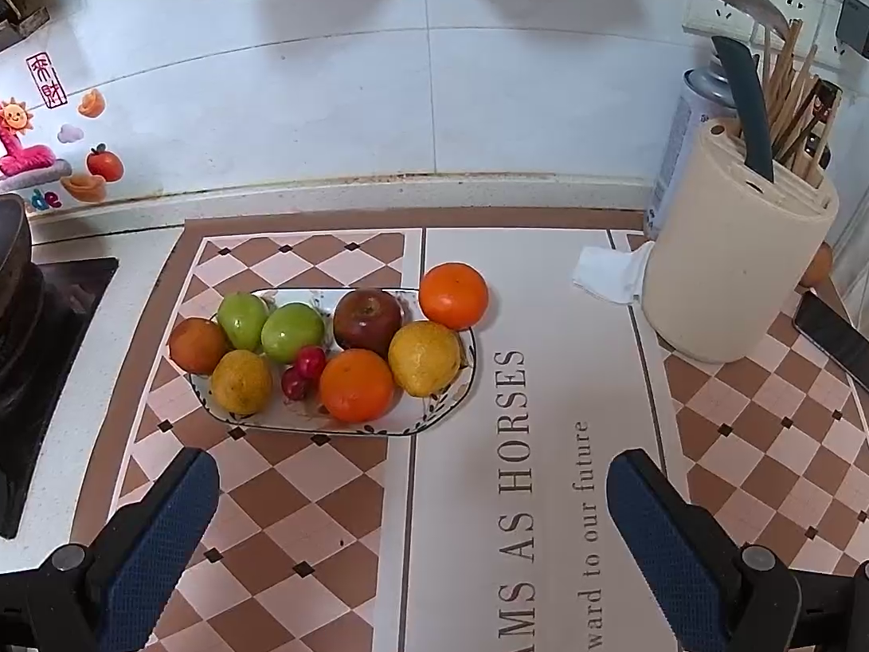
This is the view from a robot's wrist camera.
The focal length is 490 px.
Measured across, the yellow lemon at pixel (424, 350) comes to 60mm.
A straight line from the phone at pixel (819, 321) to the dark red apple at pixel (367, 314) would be 533mm long.
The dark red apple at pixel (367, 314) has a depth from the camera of 431mm.
